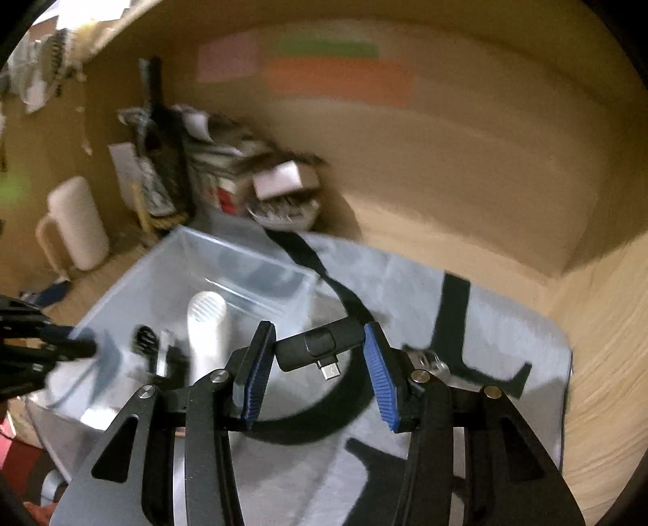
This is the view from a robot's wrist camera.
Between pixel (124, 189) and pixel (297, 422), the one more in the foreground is pixel (297, 422).
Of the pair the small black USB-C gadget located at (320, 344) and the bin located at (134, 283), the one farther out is the bin.
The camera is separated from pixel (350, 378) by 8.5 inches.
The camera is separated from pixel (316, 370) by 8.7 inches.
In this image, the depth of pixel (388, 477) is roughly 5.7 inches.
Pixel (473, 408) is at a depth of 2.4 inches.
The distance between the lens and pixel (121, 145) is 11.5 inches.
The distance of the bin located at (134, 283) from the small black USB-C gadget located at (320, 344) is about 7.8 inches.
